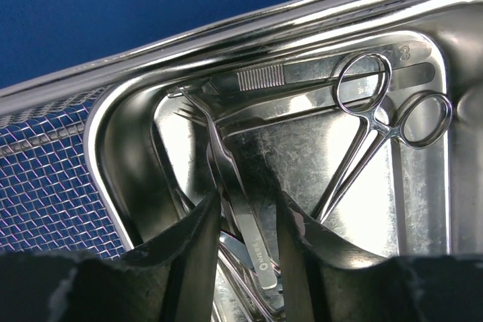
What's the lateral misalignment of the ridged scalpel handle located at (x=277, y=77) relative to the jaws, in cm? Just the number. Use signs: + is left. -1.4
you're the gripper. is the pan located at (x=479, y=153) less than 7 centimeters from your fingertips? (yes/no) No.
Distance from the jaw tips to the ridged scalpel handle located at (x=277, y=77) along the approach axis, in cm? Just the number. 3.0
